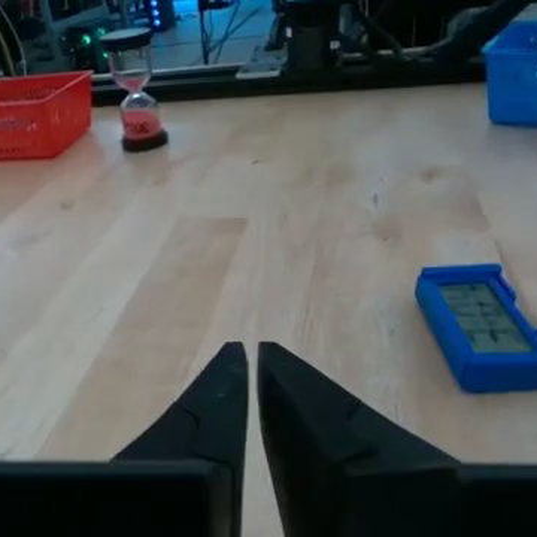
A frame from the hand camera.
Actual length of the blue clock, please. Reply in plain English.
Roughly 2.5 in at its longest.

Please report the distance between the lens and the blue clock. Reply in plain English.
6.8 in from the camera.

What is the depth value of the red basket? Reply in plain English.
Roughly 17.6 in from the viewpoint.

